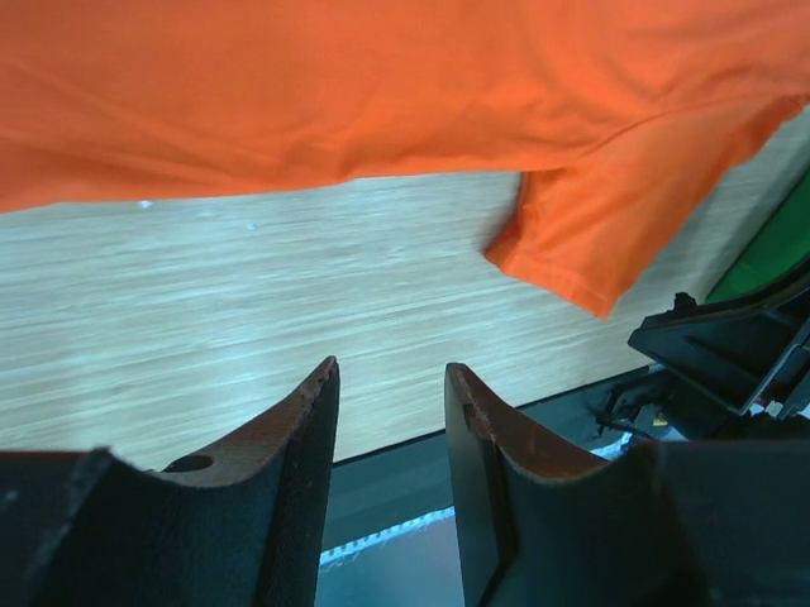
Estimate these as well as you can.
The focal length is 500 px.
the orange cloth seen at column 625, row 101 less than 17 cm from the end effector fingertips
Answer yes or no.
no
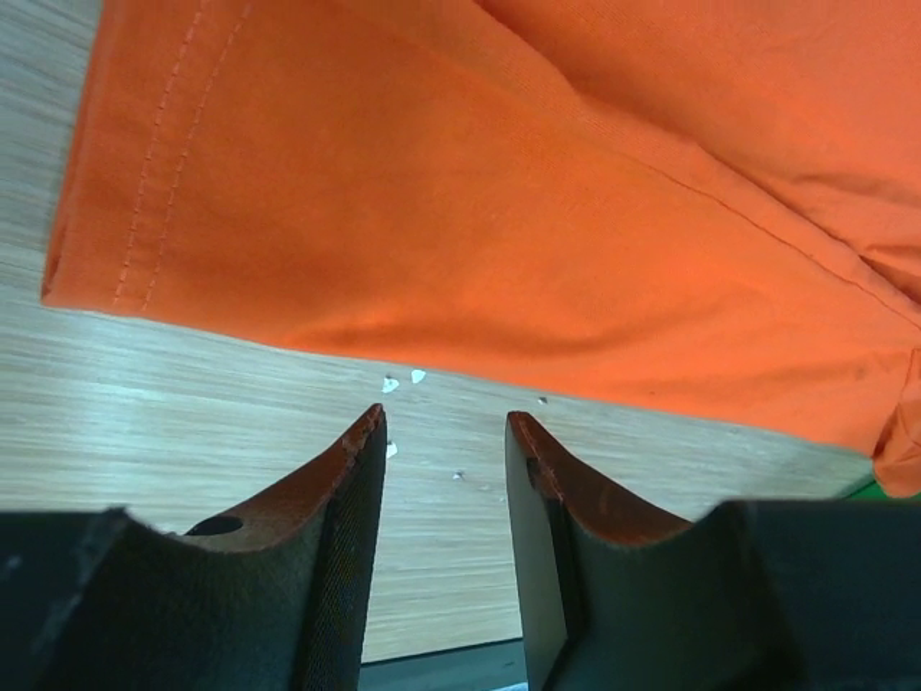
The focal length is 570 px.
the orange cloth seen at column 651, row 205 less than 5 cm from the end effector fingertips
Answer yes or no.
no
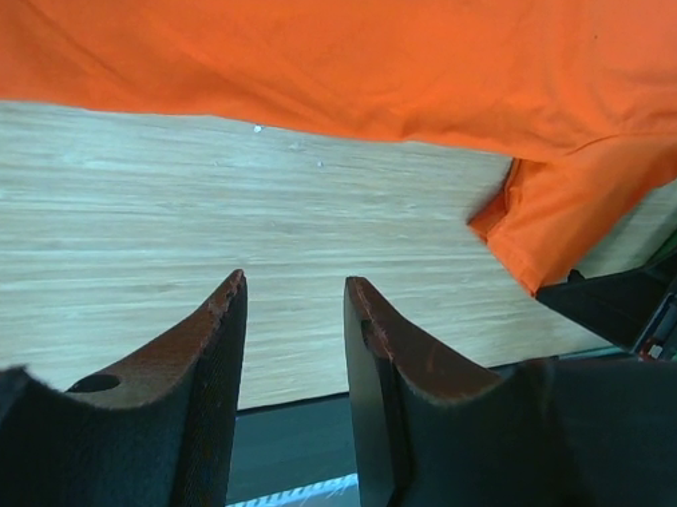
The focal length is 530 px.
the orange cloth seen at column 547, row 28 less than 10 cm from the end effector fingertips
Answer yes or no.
no
